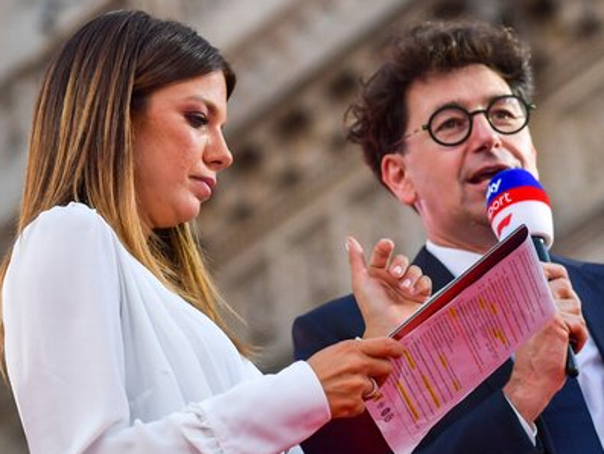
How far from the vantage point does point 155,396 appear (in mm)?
3113

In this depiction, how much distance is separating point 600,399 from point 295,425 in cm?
79

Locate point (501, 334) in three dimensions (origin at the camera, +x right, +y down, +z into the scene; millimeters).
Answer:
(277, 149, 3248)

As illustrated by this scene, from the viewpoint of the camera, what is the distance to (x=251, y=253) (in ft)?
40.6

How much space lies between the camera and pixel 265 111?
39.1 ft

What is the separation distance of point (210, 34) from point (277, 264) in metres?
1.47

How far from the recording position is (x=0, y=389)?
46.8 feet

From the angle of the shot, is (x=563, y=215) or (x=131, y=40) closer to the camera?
(x=131, y=40)

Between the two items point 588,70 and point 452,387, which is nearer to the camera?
point 452,387

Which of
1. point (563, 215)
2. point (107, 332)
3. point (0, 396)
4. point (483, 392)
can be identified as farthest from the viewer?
point (0, 396)

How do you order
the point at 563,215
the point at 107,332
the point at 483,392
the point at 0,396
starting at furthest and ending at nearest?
the point at 0,396, the point at 563,215, the point at 483,392, the point at 107,332

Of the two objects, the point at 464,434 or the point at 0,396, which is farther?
the point at 0,396

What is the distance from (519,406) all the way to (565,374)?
0.27ft

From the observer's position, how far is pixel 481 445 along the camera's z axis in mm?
3427

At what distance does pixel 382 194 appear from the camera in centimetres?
1155

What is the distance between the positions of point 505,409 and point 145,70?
2.38 feet

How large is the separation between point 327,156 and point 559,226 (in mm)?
1723

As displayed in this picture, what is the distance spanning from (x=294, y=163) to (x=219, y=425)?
9.11m

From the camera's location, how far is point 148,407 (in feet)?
10.2

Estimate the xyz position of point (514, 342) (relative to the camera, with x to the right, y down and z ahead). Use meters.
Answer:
(0.30, 0.16, 3.26)

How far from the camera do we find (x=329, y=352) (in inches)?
122

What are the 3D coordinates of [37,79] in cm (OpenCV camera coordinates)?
(-164, -91, 1439)

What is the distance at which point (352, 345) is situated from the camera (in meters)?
3.11
